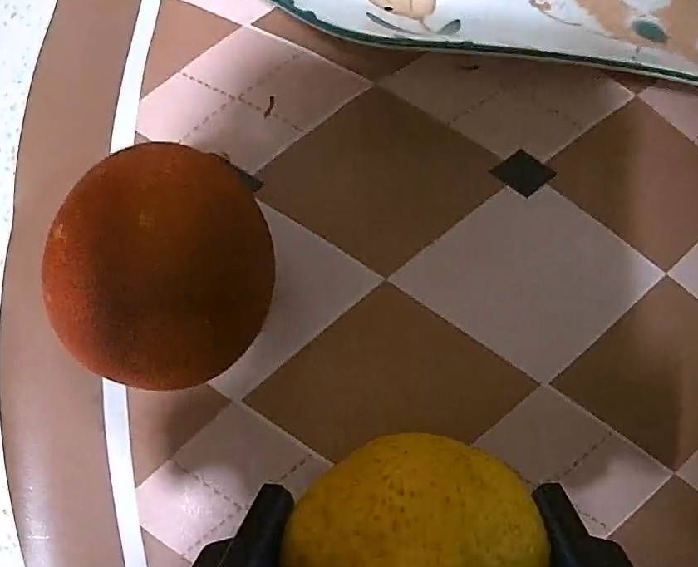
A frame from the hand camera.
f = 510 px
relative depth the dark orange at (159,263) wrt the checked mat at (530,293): -4.0 cm
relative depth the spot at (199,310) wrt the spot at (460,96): -4.5 cm
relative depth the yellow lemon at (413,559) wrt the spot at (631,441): -5.0 cm
